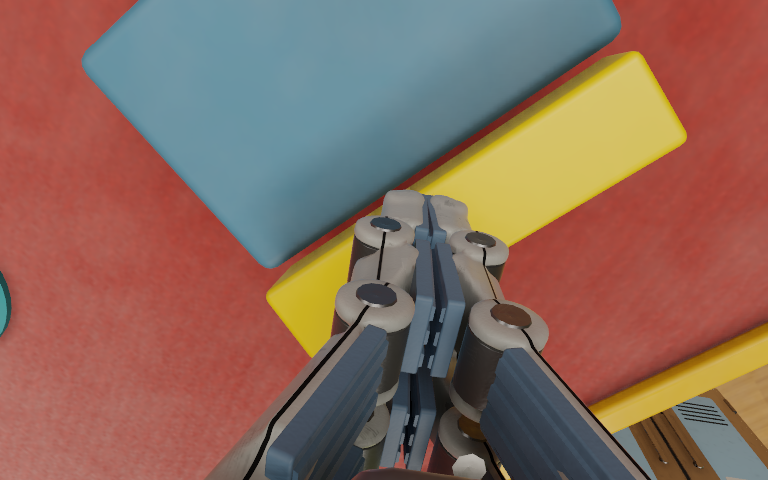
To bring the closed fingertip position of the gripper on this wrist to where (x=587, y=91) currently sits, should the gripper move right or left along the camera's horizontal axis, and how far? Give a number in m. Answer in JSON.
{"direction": "right", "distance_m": 0.065}

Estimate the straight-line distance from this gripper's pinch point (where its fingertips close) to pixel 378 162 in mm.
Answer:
98

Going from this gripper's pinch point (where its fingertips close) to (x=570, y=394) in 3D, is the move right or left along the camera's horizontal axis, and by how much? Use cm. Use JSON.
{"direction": "right", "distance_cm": 2.0}

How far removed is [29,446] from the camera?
428mm

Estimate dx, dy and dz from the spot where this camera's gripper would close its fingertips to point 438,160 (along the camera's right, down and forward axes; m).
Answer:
(0.025, -0.063, 0.164)

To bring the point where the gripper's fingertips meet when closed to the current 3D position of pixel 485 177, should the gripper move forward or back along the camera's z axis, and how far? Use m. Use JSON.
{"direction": "forward", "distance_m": 0.050}

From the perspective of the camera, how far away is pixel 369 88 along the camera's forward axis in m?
0.22

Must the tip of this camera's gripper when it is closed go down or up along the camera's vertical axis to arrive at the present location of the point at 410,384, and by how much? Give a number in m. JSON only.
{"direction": "down", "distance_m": 0.021}

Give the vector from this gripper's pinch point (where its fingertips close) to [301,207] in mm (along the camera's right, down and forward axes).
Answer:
(-48, -30, 94)

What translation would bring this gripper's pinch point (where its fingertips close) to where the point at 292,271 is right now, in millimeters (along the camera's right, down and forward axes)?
(-51, 0, 86)

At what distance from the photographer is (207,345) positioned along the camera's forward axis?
0.38 m

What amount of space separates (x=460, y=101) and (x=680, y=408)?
37.24 inches

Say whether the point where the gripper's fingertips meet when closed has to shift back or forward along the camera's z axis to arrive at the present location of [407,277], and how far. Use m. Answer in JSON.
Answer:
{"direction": "back", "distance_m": 0.039}

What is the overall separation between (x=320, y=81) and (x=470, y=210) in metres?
0.09

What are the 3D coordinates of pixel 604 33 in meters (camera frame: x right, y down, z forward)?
(0.090, -0.084, 0.207)

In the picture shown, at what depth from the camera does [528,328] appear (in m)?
0.09

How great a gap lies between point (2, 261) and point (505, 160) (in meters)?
0.35

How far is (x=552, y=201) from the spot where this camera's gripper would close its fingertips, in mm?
81

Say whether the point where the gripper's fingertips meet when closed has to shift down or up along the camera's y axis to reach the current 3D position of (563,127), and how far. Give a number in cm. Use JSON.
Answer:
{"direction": "up", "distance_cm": 5.6}

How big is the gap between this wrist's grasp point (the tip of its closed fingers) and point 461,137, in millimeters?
102
